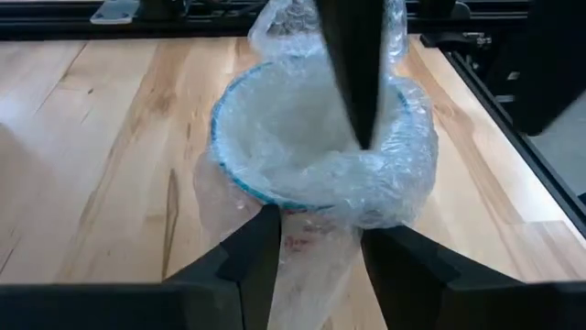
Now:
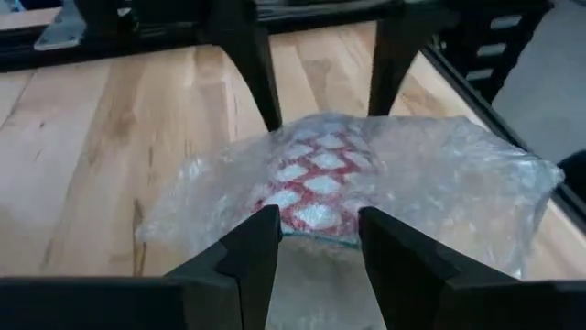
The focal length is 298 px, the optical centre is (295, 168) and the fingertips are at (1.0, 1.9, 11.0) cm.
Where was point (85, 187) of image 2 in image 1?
[126, 151]
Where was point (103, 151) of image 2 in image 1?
[145, 122]
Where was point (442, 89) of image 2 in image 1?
[471, 104]
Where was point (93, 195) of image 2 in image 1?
[133, 160]
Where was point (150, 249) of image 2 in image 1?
[181, 215]
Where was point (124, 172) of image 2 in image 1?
[163, 142]
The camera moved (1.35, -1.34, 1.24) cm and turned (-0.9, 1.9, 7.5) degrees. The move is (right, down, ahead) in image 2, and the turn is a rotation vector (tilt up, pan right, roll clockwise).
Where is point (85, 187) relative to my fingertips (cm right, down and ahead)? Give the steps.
Same point in image 1: (126, 151)
Lens distortion: small
With the camera's turn undone = (126, 151) rotated by (0.9, -1.9, -7.5) degrees = (112, 169)
Disparity in x = 112 - 85 = 27 px
Pixels from centre = 112 - 295 = -183 px
Depth = (focal length * move right - pixels from centre * move ahead) / disparity = (298 * 1.35 - (-183) * 1.24) / 27 = (402.3 - (-226.92)) / 27 = 629.22 / 27 = 23.3 cm
Right of the camera ~ -16.6 cm
Down from the camera ~ 1.5 cm
Offset = (right, down, depth) - fingertips = (-16.6, 1.5, 23.3) - (1.0, 1.9, 11.0) = (-17.6, -0.4, 12.3) cm
Would closing now pinch that exact spot? no
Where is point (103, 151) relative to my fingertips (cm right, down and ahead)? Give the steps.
Same point in image 1: (145, 122)
Lens distortion: small
With the camera's turn undone = (145, 122) rotated by (0.9, -1.9, -7.5) degrees = (127, 137)
Disparity in x = 127 - 103 = 24 px
Pixels from centre = 127 - 295 = -168 px
Depth = (focal length * move right - pixels from centre * move ahead) / disparity = (298 * 1.35 - (-168) * 1.24) / 24 = (402.3 - (-208.32)) / 24 = 610.62 / 24 = 25.4 cm
Right of the camera = (x - centre x) * depth / focal length = (103 - 295) * 25.4 / 298 = -16.4 cm
Down from the camera = (y - centre y) * depth / focal length = (151 - 168) * 25.4 / 298 = -1.4 cm
Offset = (right, down, depth) - fingertips = (-16.4, -1.4, 25.4) - (1.0, 1.9, 11.0) = (-17.4, -3.3, 14.4) cm
Would closing now pinch that exact spot? no
